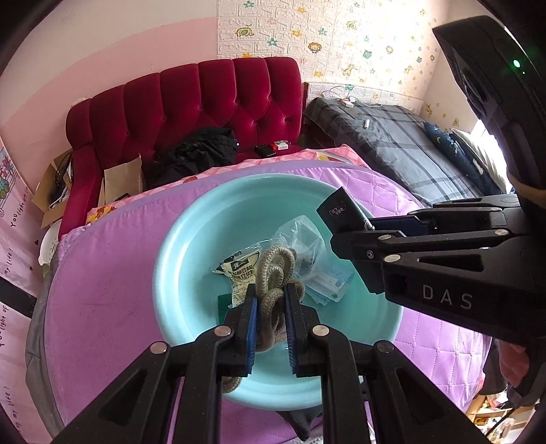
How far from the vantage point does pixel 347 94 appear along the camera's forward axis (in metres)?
1.16

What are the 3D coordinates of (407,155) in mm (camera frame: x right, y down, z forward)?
(777, -452, 926)

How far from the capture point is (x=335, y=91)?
3.666 ft

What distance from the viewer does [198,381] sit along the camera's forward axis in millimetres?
49

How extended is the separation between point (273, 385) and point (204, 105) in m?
1.06

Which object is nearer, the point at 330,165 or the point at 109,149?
the point at 330,165

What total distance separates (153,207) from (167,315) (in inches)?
9.77

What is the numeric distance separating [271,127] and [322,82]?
1.792 ft

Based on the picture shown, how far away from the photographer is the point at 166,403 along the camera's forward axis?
0.152ft

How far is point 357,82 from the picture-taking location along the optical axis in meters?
1.13

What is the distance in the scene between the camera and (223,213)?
26.8 centimetres

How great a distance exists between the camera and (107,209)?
38.3cm

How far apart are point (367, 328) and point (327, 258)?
0.11 meters

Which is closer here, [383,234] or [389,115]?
[383,234]

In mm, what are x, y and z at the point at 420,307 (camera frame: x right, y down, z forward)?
(55, 26, 59)

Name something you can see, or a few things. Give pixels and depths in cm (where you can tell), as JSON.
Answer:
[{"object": "pouch", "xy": [340, 210], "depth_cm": 13.3}, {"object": "light blue mask", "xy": [333, 283], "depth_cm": 25.3}, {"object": "basin", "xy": [191, 239], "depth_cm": 23.8}, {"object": "clear plastic bag", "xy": [300, 239]}, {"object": "yellow-white sachet", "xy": [239, 273], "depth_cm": 26.3}]

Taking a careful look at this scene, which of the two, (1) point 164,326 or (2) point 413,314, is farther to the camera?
(2) point 413,314

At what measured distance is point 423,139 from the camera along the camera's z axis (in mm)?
1125
